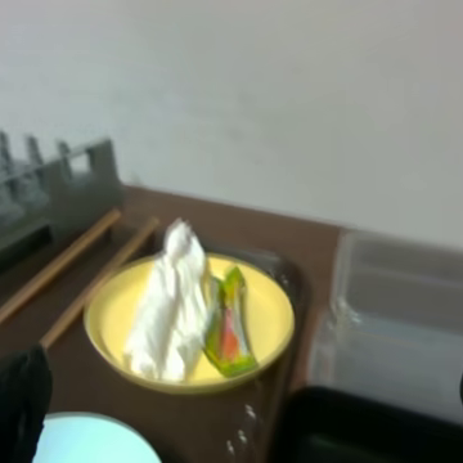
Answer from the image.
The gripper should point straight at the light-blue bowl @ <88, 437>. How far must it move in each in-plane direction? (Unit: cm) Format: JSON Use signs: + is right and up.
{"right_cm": -9.4, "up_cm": -13.7}
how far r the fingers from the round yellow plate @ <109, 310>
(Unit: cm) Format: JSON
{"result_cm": 32.5}
